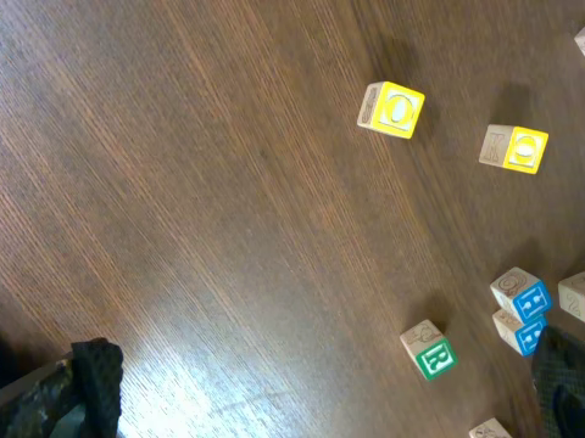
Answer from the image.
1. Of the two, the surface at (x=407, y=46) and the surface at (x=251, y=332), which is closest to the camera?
Between the surface at (x=407, y=46) and the surface at (x=251, y=332), the lens is nearest to the surface at (x=407, y=46).
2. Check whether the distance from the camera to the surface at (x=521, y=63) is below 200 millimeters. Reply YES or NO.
NO
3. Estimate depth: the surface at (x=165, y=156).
Looking through the camera, the surface at (x=165, y=156) is about 271 millimeters away.
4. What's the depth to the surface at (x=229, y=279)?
The z-distance from the camera to the surface at (x=229, y=279) is 302 millimeters.
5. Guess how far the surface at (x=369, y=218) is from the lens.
The distance between the camera and the surface at (x=369, y=218) comes out to 306 millimeters.
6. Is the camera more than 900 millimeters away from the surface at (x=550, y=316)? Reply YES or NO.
NO
